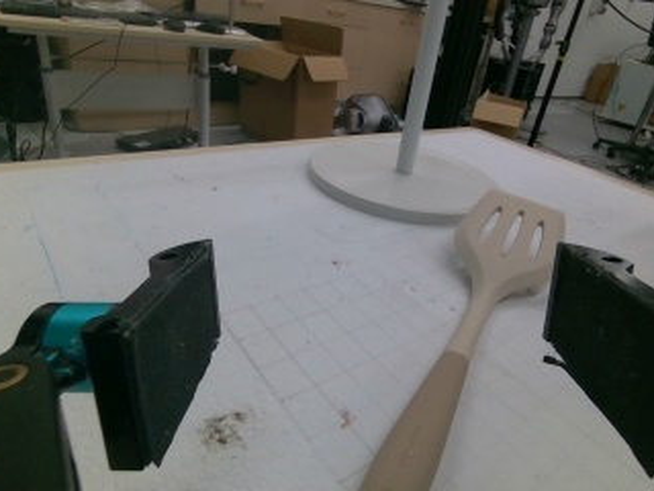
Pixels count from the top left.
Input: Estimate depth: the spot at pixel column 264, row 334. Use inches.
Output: 9.9
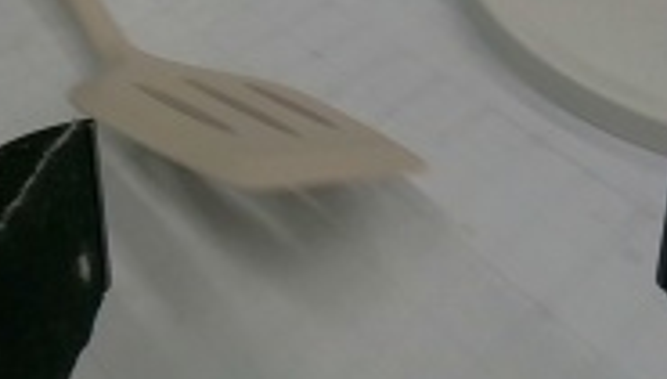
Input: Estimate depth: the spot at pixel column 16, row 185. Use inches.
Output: 3.2
